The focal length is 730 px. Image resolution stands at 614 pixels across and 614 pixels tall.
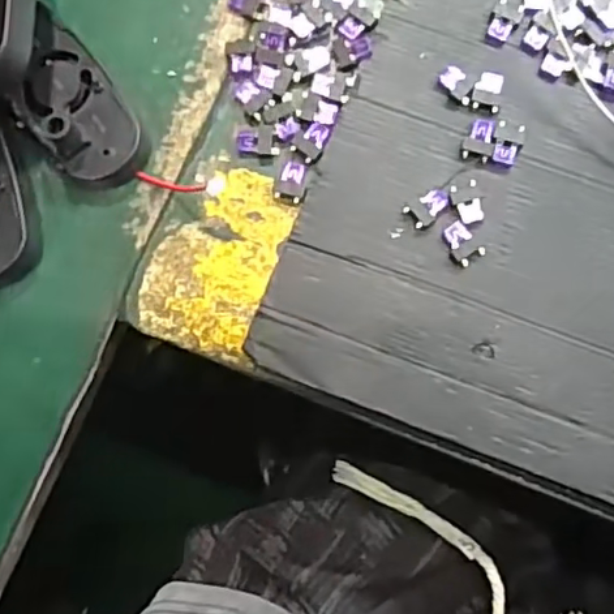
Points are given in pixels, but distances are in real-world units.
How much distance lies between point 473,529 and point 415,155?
21.9 cm

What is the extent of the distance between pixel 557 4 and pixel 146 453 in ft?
3.22

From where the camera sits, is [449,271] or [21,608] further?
[21,608]

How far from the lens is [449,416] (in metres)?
0.35

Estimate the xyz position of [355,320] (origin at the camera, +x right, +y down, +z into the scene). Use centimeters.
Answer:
(2.4, 0.6, 35.9)

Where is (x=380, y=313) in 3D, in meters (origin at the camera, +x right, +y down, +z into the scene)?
(0.037, 0.003, 0.359)

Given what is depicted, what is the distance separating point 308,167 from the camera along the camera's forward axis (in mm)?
373

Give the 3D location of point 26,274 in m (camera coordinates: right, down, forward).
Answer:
(-0.142, -0.017, 0.387)

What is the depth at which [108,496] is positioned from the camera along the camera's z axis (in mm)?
1168

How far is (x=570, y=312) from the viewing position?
0.35 metres

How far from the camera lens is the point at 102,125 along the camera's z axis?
0.38 meters

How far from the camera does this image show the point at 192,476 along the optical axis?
1.19 meters

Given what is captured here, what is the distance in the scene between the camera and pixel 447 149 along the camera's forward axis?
1.193 ft

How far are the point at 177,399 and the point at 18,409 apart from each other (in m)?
0.82

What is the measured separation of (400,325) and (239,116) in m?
0.14

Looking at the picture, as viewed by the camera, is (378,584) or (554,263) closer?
(554,263)

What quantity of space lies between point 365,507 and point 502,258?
0.571 ft

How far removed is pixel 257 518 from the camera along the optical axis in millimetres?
452

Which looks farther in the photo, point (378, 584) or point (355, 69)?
point (378, 584)

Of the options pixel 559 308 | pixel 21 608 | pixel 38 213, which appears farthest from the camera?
pixel 21 608

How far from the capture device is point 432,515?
0.42 metres

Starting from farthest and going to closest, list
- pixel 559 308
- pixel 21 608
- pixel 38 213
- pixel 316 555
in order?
1. pixel 21 608
2. pixel 316 555
3. pixel 38 213
4. pixel 559 308

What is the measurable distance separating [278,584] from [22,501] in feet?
0.49
